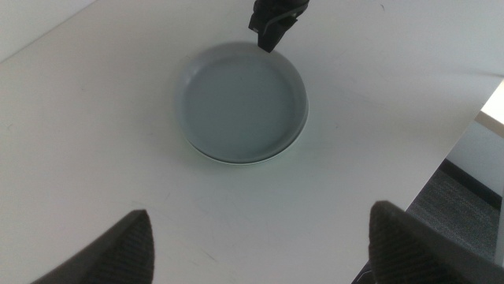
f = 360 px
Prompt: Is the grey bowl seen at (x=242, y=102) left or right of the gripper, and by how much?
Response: Roughly 0.018 meters left.

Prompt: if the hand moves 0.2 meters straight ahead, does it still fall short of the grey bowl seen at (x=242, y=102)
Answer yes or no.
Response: yes

